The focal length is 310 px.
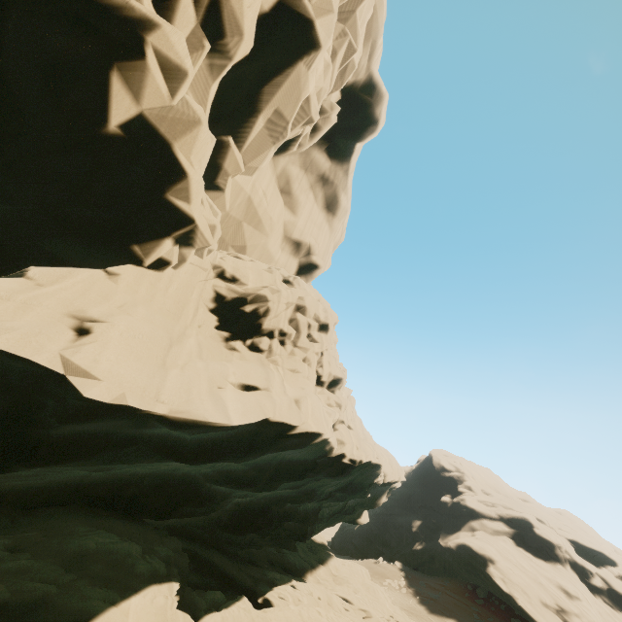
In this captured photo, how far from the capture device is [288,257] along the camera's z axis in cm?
2445

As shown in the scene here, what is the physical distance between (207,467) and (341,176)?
24.3 m

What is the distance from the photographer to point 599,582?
40469mm

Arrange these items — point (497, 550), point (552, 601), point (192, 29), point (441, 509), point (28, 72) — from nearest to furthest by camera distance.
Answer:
1. point (28, 72)
2. point (192, 29)
3. point (552, 601)
4. point (497, 550)
5. point (441, 509)

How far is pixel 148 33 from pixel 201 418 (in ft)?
31.0

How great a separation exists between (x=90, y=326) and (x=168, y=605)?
814cm

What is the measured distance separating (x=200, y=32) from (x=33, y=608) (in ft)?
52.2

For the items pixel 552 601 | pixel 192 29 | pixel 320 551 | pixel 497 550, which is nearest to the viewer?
pixel 192 29

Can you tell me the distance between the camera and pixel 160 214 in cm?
975

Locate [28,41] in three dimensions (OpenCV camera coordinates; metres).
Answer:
(-6.57, -6.28, 7.24)

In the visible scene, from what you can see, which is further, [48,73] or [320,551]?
[320,551]

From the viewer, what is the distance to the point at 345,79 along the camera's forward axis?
1975 cm

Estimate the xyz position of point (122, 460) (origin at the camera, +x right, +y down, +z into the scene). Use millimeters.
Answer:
(-4129, 3275, 6828)

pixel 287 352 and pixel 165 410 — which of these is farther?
pixel 287 352

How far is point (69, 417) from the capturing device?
16.1ft

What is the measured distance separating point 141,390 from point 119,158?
694 cm

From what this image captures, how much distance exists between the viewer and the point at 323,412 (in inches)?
405

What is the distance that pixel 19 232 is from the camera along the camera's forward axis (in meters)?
8.88

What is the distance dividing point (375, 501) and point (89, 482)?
2237 centimetres

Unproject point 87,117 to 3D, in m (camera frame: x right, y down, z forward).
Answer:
(-5.76, -5.01, 8.03)

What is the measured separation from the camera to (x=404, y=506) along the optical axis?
59500mm

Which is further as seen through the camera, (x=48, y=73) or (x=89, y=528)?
(x=89, y=528)

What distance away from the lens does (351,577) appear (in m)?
23.0
